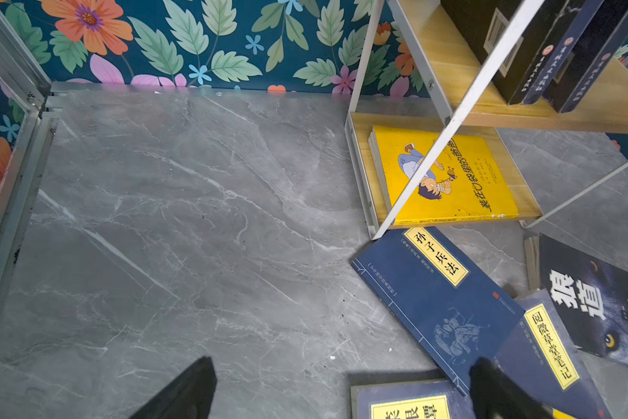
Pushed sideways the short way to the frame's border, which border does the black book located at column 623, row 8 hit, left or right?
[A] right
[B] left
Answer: [A]
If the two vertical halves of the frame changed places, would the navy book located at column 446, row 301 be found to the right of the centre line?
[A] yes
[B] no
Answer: [B]
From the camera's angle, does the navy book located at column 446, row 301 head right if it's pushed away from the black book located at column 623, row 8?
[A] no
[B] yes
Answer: [A]
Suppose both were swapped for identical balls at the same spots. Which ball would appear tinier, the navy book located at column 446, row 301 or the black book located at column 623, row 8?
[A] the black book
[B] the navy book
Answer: [B]
